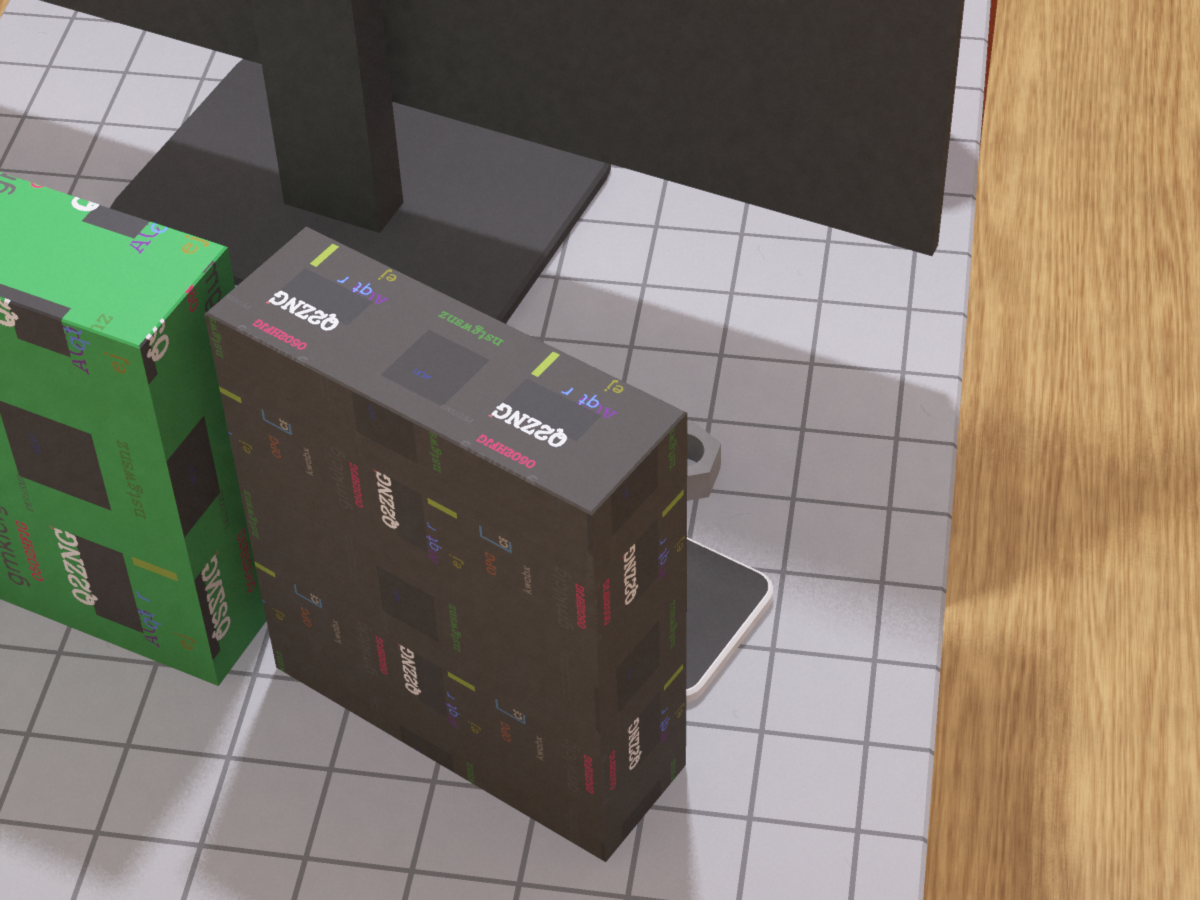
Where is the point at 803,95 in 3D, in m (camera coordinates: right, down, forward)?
(0.089, -0.155, 1.044)

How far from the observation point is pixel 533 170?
1220mm

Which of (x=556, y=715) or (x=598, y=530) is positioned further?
(x=556, y=715)

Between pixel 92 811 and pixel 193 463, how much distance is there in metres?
0.155

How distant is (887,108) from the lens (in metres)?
1.028

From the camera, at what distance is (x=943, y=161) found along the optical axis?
1.037 meters

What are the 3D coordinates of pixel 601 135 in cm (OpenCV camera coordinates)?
(0.1, -14.6, 111.4)

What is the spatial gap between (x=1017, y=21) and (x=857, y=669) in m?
1.748

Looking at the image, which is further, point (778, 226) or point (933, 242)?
point (778, 226)

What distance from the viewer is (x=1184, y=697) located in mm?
2001

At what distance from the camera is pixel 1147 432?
2207 mm

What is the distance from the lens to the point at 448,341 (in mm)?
851

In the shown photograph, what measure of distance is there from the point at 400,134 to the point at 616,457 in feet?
1.556

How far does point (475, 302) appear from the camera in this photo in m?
1.155

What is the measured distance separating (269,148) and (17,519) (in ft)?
1.033

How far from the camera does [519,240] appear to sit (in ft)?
3.885

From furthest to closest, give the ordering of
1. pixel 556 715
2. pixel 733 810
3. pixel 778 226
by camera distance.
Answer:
pixel 778 226 → pixel 733 810 → pixel 556 715
